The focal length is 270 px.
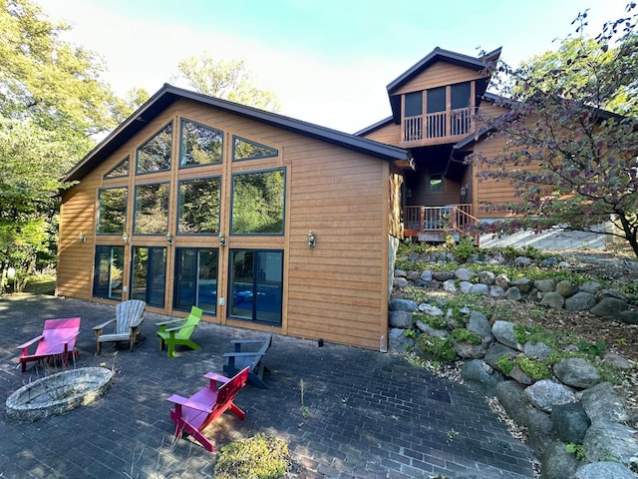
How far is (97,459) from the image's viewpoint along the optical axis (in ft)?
9.07

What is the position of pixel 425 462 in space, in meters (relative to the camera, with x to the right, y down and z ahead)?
(1.10, 2.31, 2.83)

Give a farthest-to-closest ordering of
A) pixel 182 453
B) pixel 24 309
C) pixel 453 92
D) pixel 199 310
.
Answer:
pixel 453 92 > pixel 24 309 > pixel 199 310 > pixel 182 453

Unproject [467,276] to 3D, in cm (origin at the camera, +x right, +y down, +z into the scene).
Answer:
(384, 97, 706)

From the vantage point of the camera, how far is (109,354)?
5473 millimetres

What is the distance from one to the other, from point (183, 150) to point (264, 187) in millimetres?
3443

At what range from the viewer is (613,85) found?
11.3 ft

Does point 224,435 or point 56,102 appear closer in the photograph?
point 224,435

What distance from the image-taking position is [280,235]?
7094mm

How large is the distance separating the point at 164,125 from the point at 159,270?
480 cm

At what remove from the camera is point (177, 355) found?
17.9 ft

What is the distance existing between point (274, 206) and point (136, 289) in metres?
6.04

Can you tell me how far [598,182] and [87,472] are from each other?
5.96 metres

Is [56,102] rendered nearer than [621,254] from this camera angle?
No

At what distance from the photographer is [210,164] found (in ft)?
26.8

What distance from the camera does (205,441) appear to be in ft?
9.48

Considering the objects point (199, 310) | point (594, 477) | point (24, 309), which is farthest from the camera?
point (24, 309)

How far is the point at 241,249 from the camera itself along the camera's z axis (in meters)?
7.58

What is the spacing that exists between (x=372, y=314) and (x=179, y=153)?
766 centimetres

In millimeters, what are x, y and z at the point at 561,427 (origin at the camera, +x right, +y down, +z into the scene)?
(2540, 1966, 2852)

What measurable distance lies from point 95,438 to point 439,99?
14352 millimetres

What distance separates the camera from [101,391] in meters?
3.95

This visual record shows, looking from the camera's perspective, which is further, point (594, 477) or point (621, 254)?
point (621, 254)
